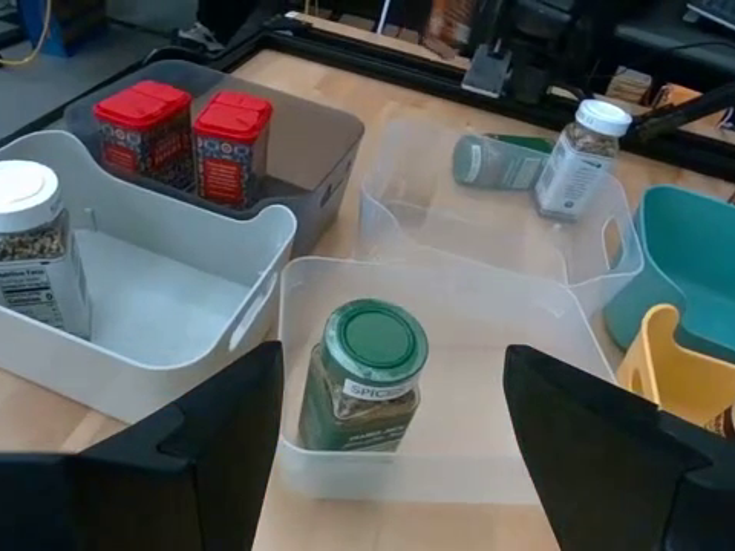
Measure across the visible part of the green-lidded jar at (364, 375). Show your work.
True size ≈ 6.9 cm
Edge pixels: (351, 450), (378, 301)
Apparent size = √((378 - 351)² + (450 - 301)²) = 151 px
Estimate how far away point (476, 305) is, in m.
0.326
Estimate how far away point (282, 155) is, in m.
0.443
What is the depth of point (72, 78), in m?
2.214
